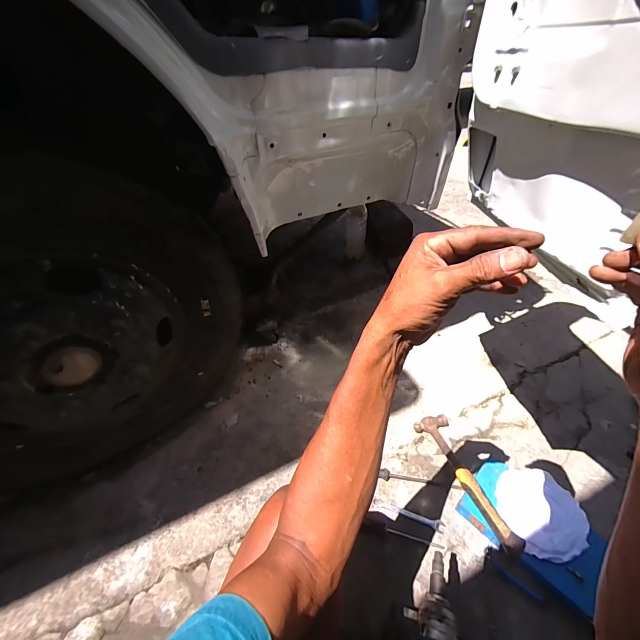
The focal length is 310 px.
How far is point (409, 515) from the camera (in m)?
0.700
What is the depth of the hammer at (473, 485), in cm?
71.2
